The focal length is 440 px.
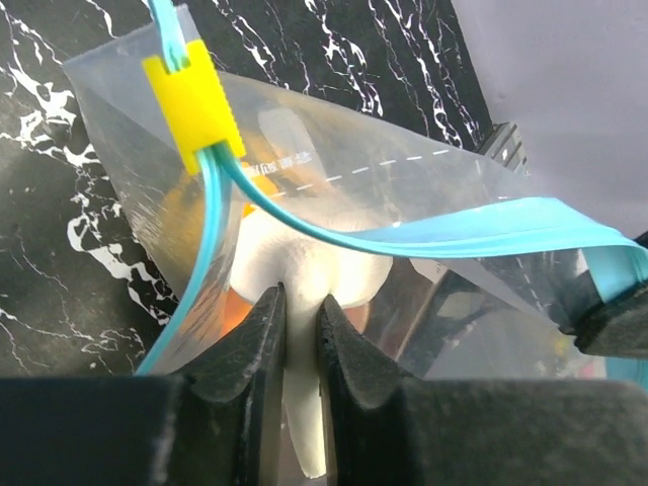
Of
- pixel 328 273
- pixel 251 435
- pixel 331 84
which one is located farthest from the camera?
pixel 331 84

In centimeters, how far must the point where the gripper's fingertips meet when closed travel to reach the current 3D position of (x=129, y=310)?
17.8

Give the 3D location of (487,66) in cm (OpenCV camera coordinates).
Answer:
(22.6, -24.5, 61.5)

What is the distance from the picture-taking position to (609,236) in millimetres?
100

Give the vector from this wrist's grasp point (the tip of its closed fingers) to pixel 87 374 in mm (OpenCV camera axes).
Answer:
(-137, 60, 111)

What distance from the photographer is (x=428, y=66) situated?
526 mm

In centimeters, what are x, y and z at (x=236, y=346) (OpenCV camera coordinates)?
(-1.9, 2.2, 9.4)

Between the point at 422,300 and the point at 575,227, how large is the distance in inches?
16.38

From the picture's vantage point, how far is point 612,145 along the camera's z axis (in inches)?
24.23

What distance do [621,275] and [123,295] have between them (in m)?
0.265

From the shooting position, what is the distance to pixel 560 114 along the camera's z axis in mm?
627

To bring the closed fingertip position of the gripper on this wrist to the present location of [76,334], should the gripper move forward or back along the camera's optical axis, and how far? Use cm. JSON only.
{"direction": "forward", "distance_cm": 10.8}

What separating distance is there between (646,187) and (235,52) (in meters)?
0.596

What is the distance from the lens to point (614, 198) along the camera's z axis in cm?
66.3

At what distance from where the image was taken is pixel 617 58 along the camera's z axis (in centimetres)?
53.8

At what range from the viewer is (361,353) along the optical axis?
0.299 feet

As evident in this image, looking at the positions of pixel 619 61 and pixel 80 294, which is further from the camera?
pixel 619 61

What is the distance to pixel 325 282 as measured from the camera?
14.3cm

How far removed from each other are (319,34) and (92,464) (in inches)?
16.75

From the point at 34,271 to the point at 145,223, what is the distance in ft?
0.225

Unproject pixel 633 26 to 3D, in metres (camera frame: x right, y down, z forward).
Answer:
(0.354, -0.247, 0.511)

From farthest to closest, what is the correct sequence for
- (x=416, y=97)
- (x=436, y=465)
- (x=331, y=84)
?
(x=416, y=97)
(x=331, y=84)
(x=436, y=465)

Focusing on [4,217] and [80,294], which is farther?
[80,294]

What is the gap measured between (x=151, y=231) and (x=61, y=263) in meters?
0.056

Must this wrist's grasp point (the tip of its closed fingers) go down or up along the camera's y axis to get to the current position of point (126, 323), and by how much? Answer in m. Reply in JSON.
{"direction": "down", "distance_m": 0.032}

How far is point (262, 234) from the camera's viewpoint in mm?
147

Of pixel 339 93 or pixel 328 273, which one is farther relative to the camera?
pixel 339 93
